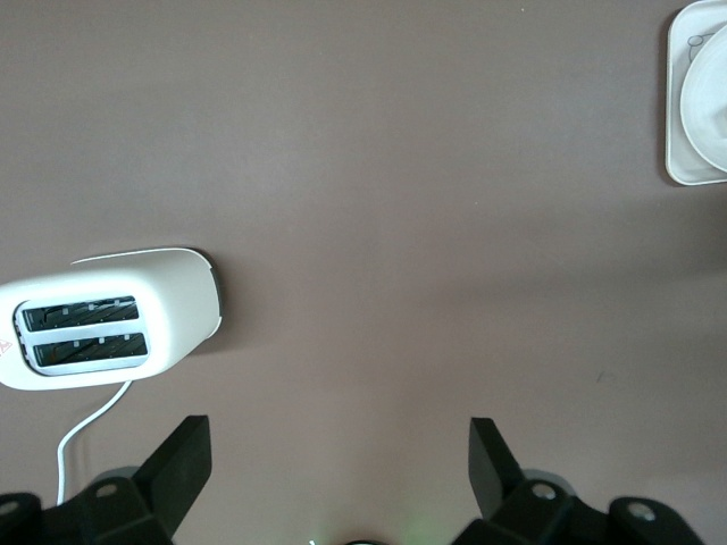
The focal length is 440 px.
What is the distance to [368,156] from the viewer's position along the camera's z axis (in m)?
0.586

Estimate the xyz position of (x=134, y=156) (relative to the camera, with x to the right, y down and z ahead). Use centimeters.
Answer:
(-31.5, -16.5, 59.3)

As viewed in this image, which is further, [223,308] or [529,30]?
[223,308]

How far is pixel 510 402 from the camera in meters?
0.650

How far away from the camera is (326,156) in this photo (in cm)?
58.7

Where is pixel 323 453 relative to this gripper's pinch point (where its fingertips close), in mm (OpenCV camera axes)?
(-57, 208, 510)

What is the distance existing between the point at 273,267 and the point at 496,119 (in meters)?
0.360

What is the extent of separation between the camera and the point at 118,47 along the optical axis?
1.855 ft

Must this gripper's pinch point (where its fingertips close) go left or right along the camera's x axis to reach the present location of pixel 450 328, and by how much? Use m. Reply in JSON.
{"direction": "right", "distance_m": 0.129}

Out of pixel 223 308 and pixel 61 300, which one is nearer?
pixel 61 300

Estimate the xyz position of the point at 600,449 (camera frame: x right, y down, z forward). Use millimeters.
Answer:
(354, 260, 662)

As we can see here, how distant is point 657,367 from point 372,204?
47.5 cm

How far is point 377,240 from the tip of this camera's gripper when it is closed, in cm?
45.8

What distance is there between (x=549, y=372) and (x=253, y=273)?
1.476 ft

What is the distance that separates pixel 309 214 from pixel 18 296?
13.50 inches

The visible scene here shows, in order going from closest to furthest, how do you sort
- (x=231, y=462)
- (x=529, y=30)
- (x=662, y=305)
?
(x=529, y=30) < (x=662, y=305) < (x=231, y=462)

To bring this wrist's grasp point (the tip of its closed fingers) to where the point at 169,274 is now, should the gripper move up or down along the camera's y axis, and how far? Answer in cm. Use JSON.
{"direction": "up", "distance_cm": 6.6}

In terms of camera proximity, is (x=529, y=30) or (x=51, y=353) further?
(x=529, y=30)

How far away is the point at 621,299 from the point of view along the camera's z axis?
24.24 inches

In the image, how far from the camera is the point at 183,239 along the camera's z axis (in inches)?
24.16

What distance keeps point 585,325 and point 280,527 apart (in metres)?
0.566

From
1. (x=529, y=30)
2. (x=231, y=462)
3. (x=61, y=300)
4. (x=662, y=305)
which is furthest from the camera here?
(x=231, y=462)

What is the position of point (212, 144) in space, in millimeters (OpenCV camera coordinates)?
(-206, -178, 588)

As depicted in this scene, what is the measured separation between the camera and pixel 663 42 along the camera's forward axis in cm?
54.9

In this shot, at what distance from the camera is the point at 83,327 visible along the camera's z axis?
0.494 m

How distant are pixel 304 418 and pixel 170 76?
0.511 m

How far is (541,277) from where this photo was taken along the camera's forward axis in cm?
61.3
